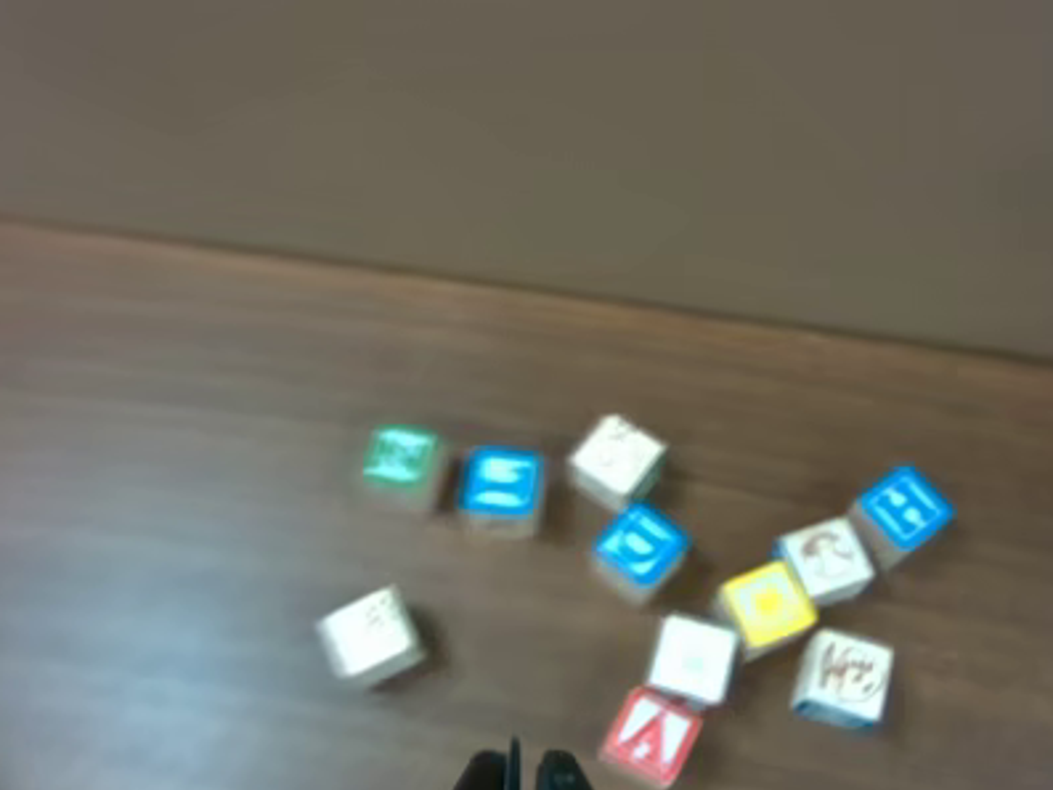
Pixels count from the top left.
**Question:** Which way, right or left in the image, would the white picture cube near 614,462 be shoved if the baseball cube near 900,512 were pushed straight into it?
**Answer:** left

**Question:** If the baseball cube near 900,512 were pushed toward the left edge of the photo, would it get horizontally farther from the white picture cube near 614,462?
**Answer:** no

